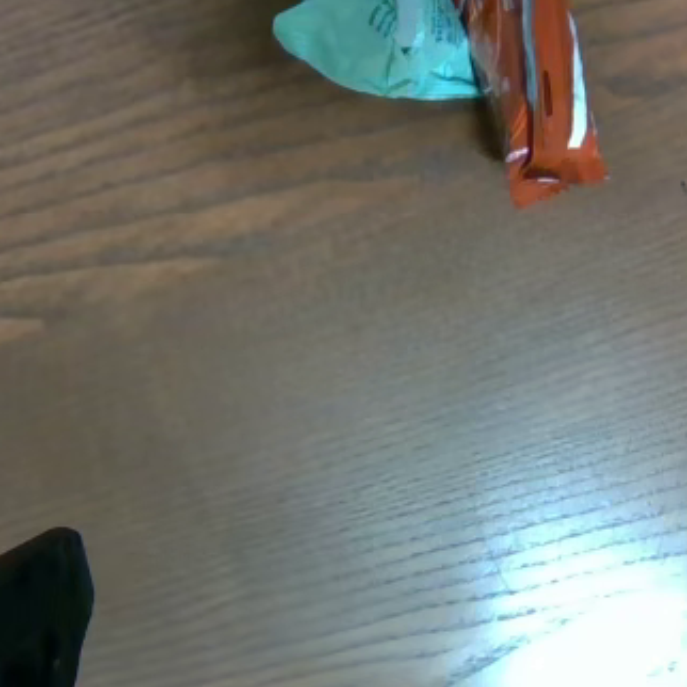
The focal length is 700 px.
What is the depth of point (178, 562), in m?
0.281
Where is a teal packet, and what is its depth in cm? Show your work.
Position in the image: (372, 28)
Edges: (276, 20), (459, 20)
Size in pixels = 459 - 276 = 183 px
Physical size ~ 6.4 cm
Distance from the camera = focal length * physical size / size in pixels = 700 * 6.4 / 183 = 24.5 cm
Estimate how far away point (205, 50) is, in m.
0.268
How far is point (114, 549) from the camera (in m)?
0.282
